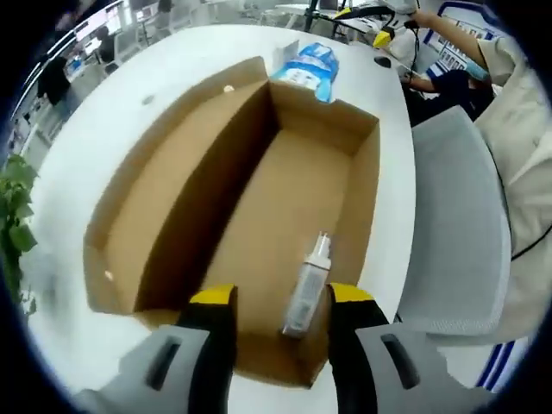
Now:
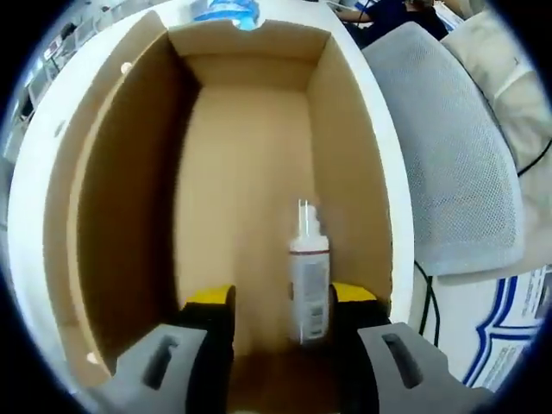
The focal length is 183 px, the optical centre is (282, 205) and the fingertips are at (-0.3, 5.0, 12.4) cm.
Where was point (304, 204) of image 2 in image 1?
[323, 235]
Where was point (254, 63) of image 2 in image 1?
[323, 126]
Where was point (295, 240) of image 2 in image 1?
[309, 255]
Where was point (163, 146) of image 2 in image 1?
[242, 163]
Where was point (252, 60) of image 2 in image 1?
[321, 123]
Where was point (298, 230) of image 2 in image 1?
[313, 250]
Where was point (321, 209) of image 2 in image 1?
[333, 241]
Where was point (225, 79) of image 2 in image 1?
[299, 129]
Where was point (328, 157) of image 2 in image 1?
[350, 209]
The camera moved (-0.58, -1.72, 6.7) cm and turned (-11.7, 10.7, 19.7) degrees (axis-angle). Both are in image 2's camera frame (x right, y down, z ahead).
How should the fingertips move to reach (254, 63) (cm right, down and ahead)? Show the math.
Same point in image 1: (323, 126)
Lens distortion: too large to triangulate
Estimated depth ≈ 14.3 cm
Right of the camera ≈ -2.8 cm
Down from the camera ≈ -14.5 cm
From the fingertips = (right, down, depth) - fingertips = (-2.8, -14.5, 14.3) - (-0.3, 5.0, 12.4) = (-2.5, -19.5, 1.9) cm
If I closed now, would that point be between the fingertips? no
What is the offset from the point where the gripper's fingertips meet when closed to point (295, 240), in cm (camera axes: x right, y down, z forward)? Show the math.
Same point in image 1: (309, 255)
Lens distortion: small
Without the rotation = (309, 255) rotated by (11.7, -10.7, -19.7) degrees = (283, 211)
Parallax in y = 211 - 240 = -29 px
Pixels from centre = 211 - 205 = 6 px
Depth = (focal length * move down - pixels from centre * move ahead) / parallax = (183 * (-1.72) - 6 * 6.7) / (-29) = (-314.76 - 40.2) / (-29) = -354.96 / (-29) = 12.2 cm
Right of the camera = (x - centre x) * depth / focal length = (295 - 282) * 12.2 / 183 = 0.9 cm
Down from the camera = (y - centre y) * depth / focal length = (240 - 205) * 12.2 / 183 = 2.3 cm
From the fingertips = (right, down, depth) - fingertips = (0.9, 2.3, 12.2) - (-0.3, 5.0, 12.4) = (1.2, -2.7, -0.2) cm
If I closed now, would that point be between the fingertips? no
